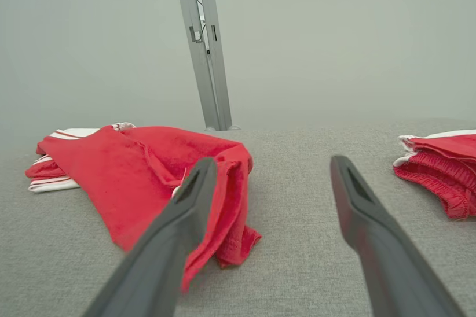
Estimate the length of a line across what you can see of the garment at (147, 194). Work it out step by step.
Actual span ≈ 13.6 cm
Opposite edges: (115, 243), (189, 131)
Span in pixels = √((189 − 115)² + (243 − 131)²) = 134 px
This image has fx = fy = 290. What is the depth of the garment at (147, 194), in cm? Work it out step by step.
Distance from the camera = focal length × actual span ÷ span in pixels = 290 × 13.6 ÷ 134 = 29.4 cm
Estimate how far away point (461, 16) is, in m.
0.642
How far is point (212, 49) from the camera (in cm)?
70.1
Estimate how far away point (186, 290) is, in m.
0.222
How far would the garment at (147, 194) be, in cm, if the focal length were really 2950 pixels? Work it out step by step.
Distance from the camera = focal length × actual span ÷ span in pixels = 2950 × 13.6 ÷ 134 = 299.4 cm
